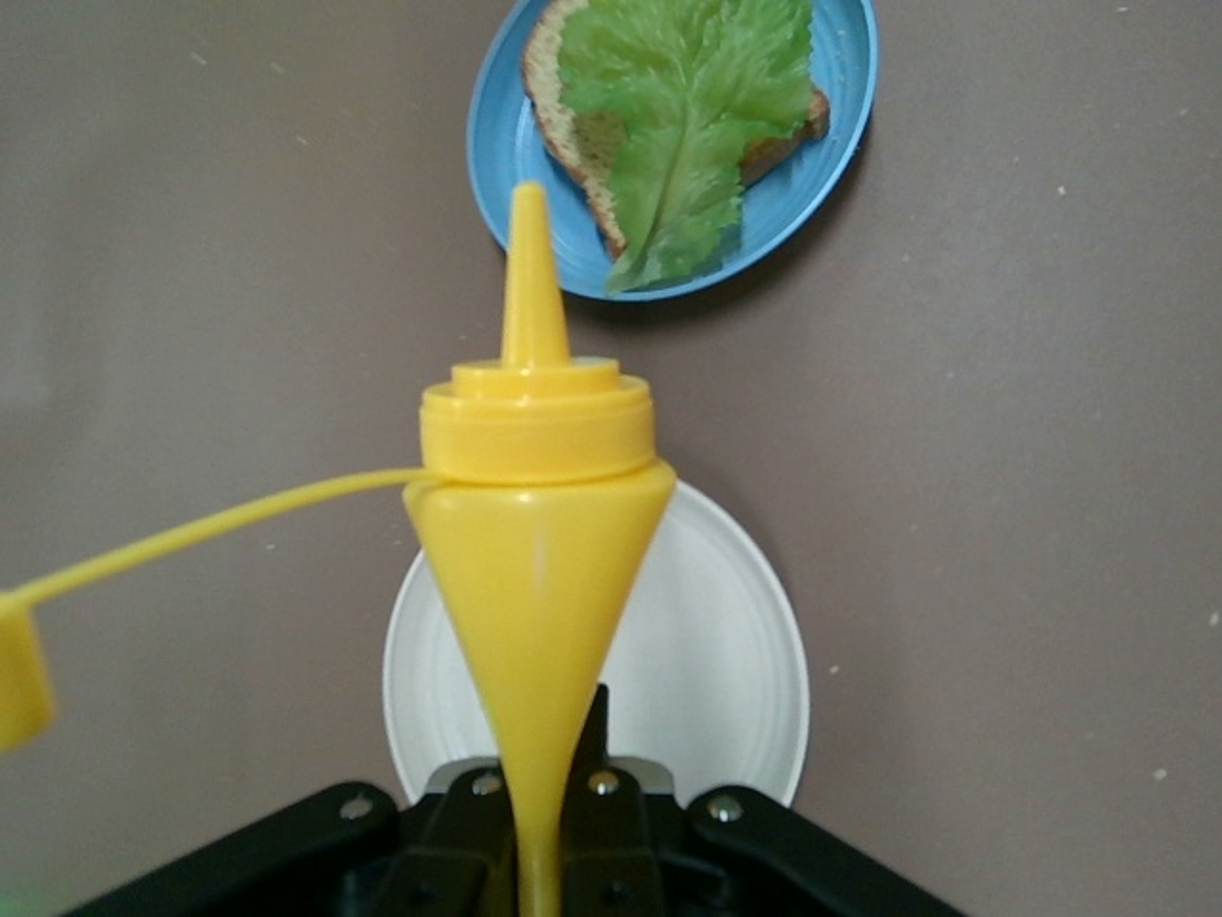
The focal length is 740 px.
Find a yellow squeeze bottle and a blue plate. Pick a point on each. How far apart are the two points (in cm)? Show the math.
Yellow squeeze bottle: at (537, 514), depth: about 10.6 cm
Blue plate: at (506, 153), depth: about 39.0 cm
Difference in the image plane: about 17.7 cm
Depth difference = 39.0 - 10.6 = 28.4 cm
Straight-line distance = sqrt(difference in the image plane^2 + depth difference^2) = sqrt(17.7^2 + 28.4^2) = 33.5 cm
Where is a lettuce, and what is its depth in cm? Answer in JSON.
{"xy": [701, 77], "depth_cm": 33.4}
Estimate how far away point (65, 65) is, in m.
0.594
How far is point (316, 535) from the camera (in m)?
0.415
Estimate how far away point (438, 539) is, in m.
0.111
